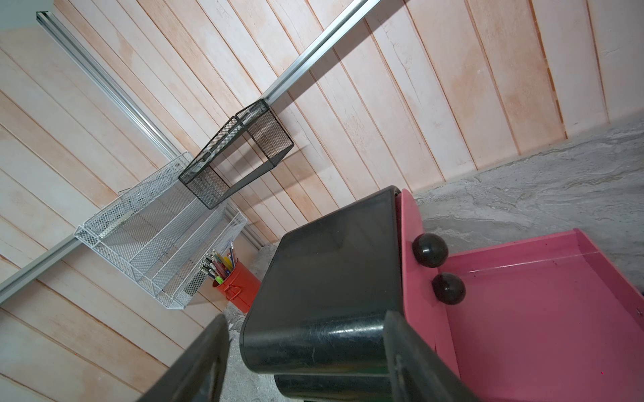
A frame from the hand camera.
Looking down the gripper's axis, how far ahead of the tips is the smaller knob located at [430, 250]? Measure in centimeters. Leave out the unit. 11
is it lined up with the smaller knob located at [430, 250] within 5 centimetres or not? no
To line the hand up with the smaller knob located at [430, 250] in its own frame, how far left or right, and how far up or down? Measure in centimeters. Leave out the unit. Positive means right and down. (11, 5)
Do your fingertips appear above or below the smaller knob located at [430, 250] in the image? below
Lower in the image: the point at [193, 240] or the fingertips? the fingertips
